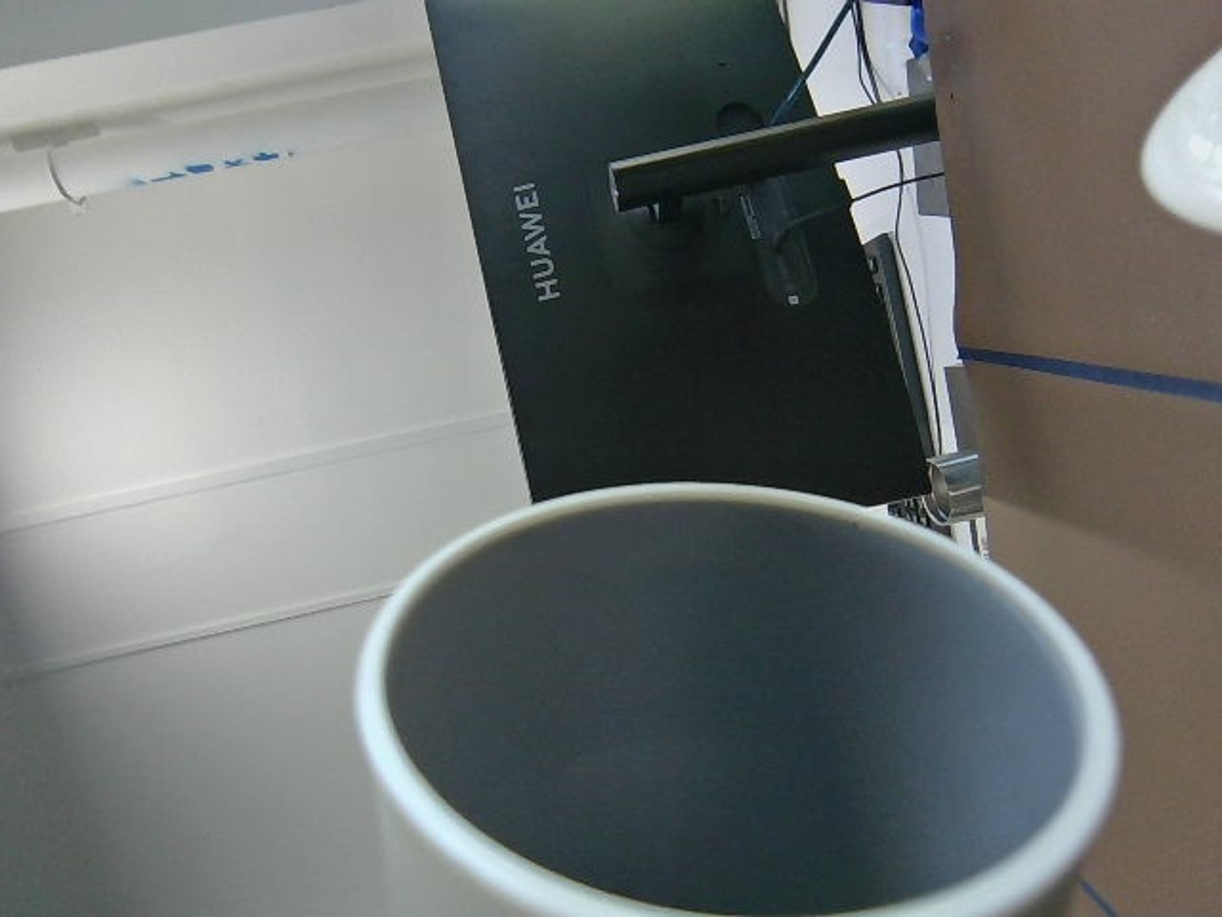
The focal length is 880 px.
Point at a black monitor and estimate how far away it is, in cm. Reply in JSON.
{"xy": [673, 354], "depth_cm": 70.5}
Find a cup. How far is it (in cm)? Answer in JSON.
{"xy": [652, 698], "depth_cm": 14.9}
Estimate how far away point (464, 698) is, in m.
0.130
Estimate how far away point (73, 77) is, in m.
1.851
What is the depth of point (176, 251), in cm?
252.8
